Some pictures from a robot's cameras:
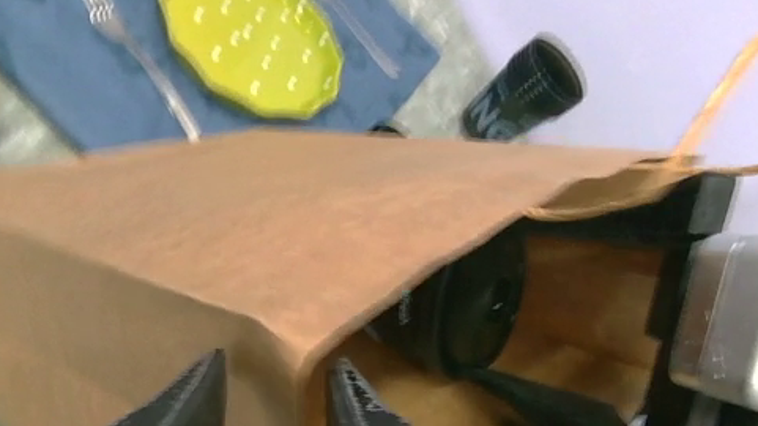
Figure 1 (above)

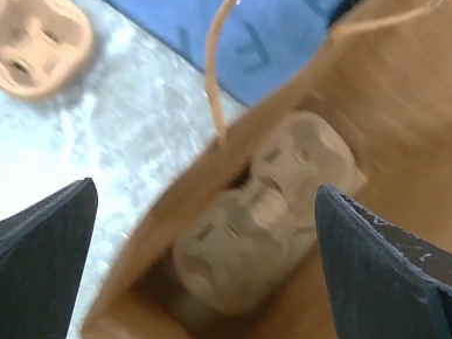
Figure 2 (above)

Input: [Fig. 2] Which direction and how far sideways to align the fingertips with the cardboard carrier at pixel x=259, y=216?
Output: For the cardboard carrier at pixel x=259, y=216: 4.1cm right.
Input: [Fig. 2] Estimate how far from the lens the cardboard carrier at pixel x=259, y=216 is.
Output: 45.3cm from the camera.
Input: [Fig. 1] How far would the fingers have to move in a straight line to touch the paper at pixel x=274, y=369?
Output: 0.9cm away.
